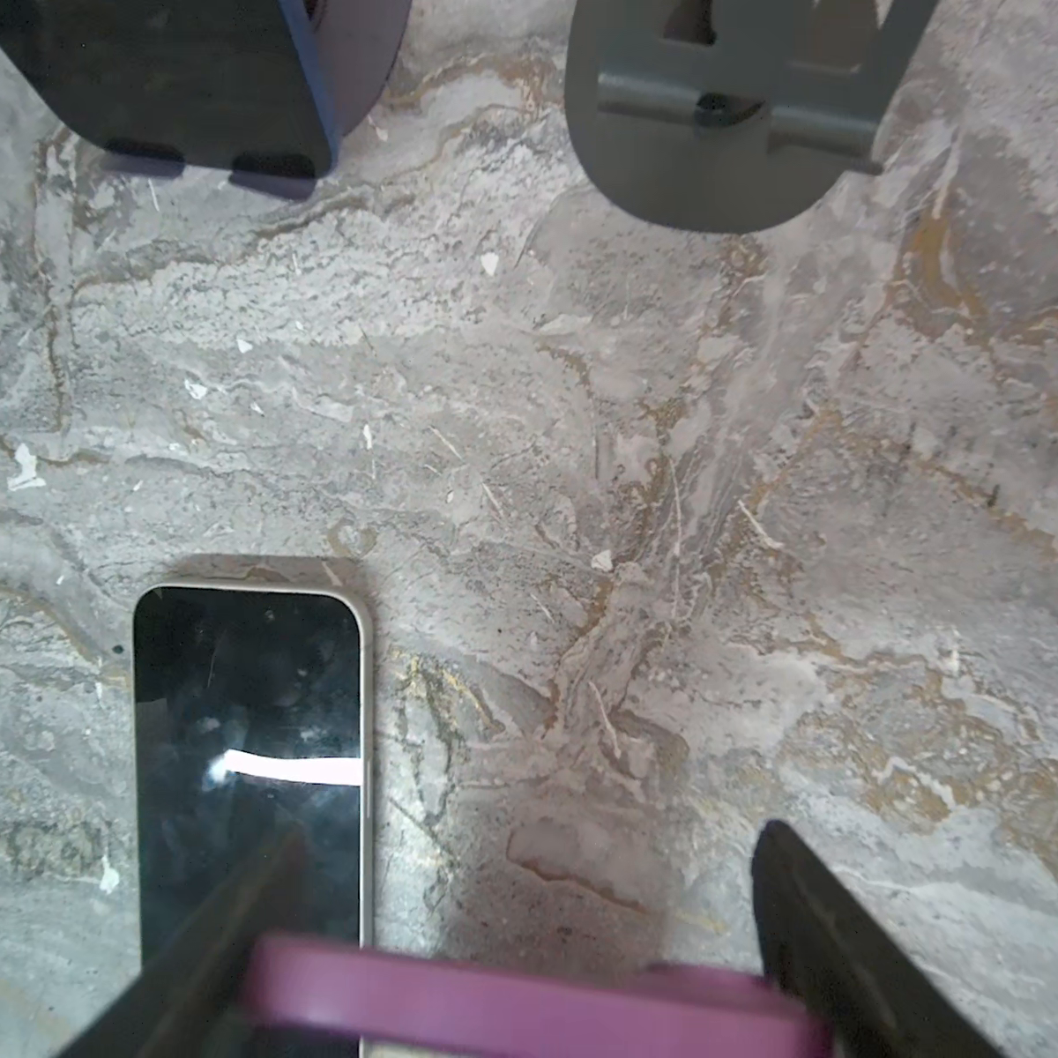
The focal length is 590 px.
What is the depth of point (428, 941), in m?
0.182
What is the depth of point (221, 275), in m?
0.175
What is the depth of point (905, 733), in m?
0.168
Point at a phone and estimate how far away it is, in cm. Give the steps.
Position in the image: (253, 685)
Edges: (137, 772), (372, 766)
Apparent span = √((372 - 137)² + (772 - 766)²) = 235 px
Physical span ≈ 7.2 cm
Distance = focal length × physical span / apparent span = 590 × 7.2 / 235 = 18.1 cm
